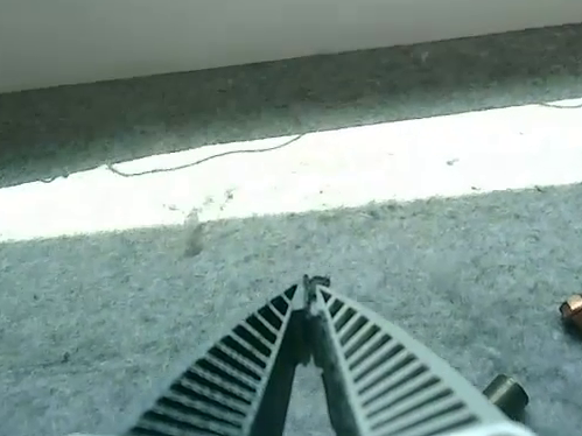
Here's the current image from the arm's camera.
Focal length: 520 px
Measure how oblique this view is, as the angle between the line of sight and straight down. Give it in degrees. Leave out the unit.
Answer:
44
